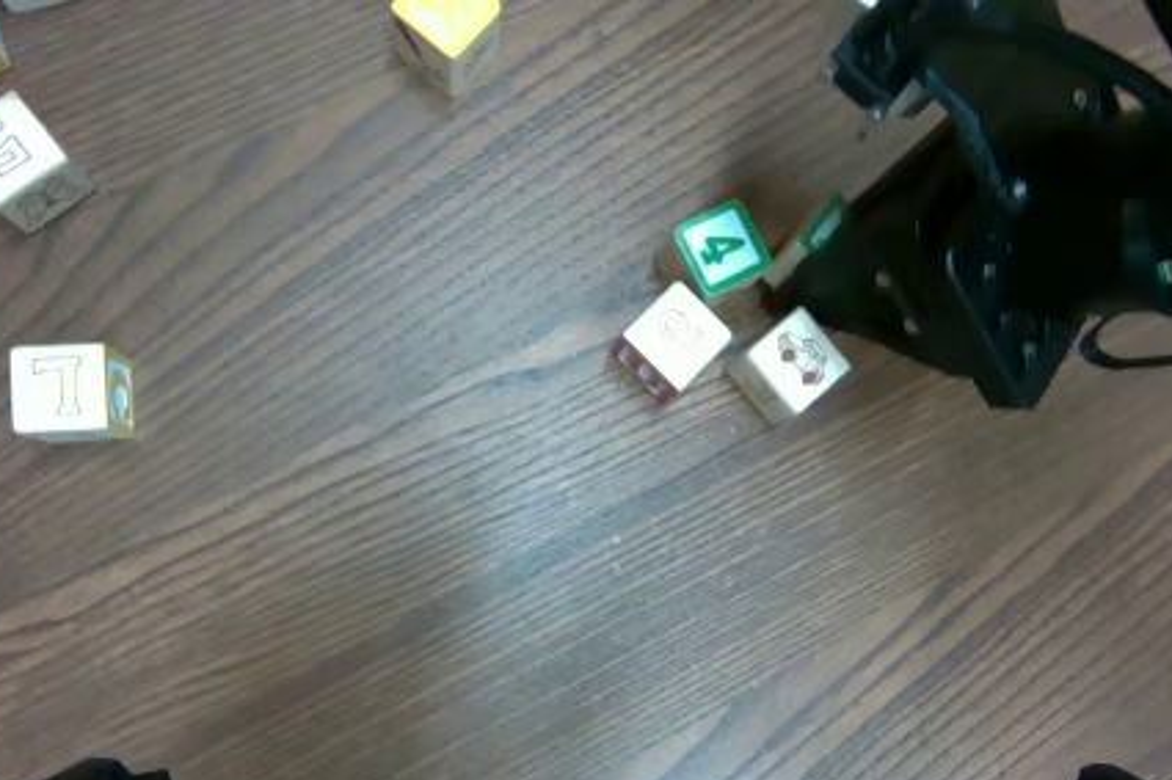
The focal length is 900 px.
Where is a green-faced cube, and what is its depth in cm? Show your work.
Position in the image: (721, 243)
Edge pixels: (704, 213), (740, 285)
Size in the image = √((740 − 704)² + (285 − 213)²) = 80 px
Actual size ≈ 3.0 cm
Distance from the camera = focal length × actual size / size in the image = 900 × 3.0 / 80 = 33.8 cm
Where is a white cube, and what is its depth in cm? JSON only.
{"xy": [4, 150], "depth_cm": 30.1}
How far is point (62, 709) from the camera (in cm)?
32.3
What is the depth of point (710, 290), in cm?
33.3
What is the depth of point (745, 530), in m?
0.36
